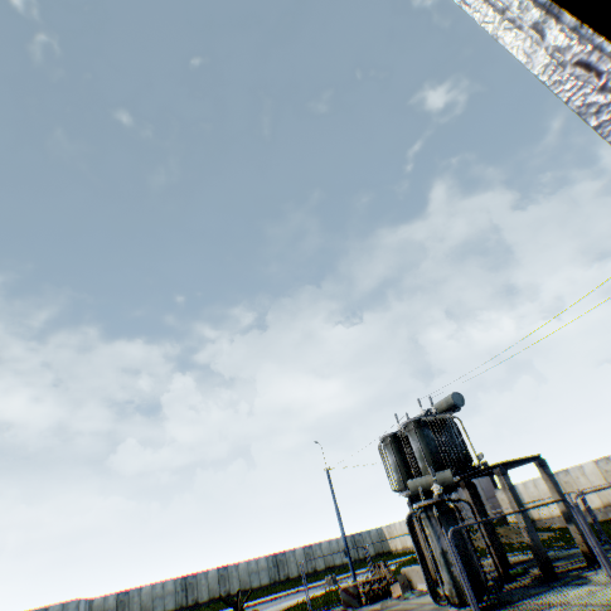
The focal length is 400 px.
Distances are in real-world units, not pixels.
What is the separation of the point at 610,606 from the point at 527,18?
1198cm

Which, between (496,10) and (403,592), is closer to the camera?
(496,10)

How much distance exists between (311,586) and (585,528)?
1459 inches

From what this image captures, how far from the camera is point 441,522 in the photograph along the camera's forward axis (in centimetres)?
1396

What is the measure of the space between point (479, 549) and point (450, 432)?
500 inches

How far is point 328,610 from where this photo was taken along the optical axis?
68.9 ft

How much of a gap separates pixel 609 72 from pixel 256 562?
5978cm

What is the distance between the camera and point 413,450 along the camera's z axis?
20.7 m

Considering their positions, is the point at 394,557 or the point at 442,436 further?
the point at 394,557

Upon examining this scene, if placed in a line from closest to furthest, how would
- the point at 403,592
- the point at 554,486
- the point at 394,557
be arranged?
1. the point at 554,486
2. the point at 403,592
3. the point at 394,557

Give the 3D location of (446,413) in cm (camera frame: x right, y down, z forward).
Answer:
(697, 530, 2149)

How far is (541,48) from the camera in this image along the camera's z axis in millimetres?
1624

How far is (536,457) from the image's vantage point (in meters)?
17.4

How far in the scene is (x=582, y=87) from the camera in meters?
1.50

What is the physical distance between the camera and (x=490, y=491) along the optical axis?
137 feet

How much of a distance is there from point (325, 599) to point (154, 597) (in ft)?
107

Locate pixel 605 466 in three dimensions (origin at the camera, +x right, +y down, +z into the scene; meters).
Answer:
(21.55, 11.43, 32.12)

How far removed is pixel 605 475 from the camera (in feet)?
106

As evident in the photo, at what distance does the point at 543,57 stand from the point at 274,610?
106 feet

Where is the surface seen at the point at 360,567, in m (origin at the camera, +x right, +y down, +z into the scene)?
(5.80, 28.85, 48.44)

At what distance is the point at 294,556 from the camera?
53.4m

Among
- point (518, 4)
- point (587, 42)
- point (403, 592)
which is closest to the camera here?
point (587, 42)
